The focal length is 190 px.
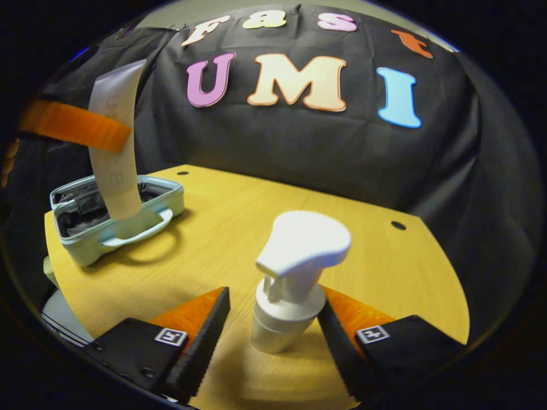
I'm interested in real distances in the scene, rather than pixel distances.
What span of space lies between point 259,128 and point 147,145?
754 millimetres

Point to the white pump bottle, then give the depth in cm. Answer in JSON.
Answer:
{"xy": [289, 285], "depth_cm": 9.3}

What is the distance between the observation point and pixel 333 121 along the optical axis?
0.585 meters

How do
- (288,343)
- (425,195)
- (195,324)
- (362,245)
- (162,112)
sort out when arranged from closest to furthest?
1. (195,324)
2. (288,343)
3. (362,245)
4. (425,195)
5. (162,112)

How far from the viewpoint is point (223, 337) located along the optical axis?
0.167 metres

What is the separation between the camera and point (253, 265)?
30.9 cm

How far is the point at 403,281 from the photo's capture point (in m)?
0.274

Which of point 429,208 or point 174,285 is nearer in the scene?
point 174,285

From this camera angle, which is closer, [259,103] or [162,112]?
[259,103]

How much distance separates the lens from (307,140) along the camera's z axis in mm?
645

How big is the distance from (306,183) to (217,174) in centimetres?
39.2

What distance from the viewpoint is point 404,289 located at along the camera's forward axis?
0.828 ft

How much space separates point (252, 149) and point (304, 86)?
373 mm

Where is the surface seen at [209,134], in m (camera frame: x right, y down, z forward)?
(-0.294, -0.373, 0.753)

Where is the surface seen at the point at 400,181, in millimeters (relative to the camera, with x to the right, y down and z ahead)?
(491, -107, 573)

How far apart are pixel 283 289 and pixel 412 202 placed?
740 mm

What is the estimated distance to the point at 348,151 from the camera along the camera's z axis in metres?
0.609

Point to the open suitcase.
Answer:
[101, 228]

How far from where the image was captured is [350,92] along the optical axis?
0.521 m

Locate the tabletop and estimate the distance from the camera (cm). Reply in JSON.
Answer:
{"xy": [226, 228], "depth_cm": 41.4}
